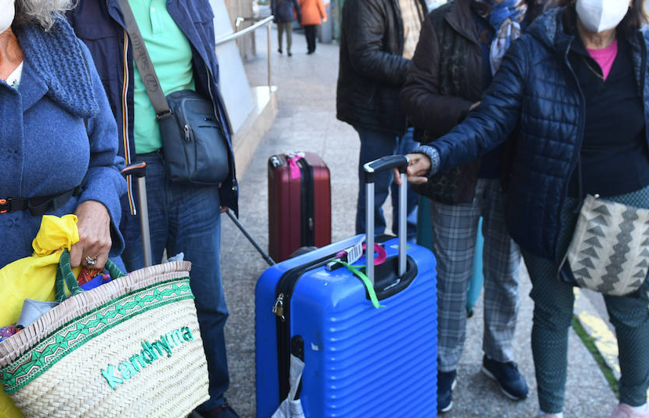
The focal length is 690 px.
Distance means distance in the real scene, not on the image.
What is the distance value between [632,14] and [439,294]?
4.47ft

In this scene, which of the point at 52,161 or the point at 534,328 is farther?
the point at 534,328

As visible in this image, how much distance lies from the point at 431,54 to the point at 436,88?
0.47ft

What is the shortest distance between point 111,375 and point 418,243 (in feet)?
9.28

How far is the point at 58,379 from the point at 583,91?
2.06m

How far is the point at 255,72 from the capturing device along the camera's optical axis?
14.0 m

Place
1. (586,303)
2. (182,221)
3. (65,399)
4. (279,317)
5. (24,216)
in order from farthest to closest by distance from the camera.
(586,303)
(182,221)
(279,317)
(24,216)
(65,399)

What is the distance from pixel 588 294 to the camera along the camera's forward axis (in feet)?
15.0

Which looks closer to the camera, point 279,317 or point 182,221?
point 279,317

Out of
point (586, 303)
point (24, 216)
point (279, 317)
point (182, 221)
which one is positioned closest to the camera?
point (24, 216)

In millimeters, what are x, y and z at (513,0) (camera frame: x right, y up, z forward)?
(787, 879, 2972)

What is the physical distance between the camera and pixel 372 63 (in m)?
3.77

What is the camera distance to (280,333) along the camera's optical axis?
2.16 m

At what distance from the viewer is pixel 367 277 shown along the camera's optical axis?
7.02 feet

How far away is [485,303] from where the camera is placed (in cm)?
328

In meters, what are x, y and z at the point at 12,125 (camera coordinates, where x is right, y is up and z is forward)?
(-0.74, 0.20, 1.58)

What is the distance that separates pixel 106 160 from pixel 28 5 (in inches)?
18.2

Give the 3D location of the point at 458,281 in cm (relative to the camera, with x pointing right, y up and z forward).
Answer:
(58, -31, 315)

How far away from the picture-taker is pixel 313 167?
3.31 m

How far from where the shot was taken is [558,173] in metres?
2.64

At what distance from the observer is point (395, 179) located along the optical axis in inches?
94.7

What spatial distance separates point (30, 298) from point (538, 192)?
1.88m

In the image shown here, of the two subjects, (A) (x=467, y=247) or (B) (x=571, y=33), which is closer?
(B) (x=571, y=33)
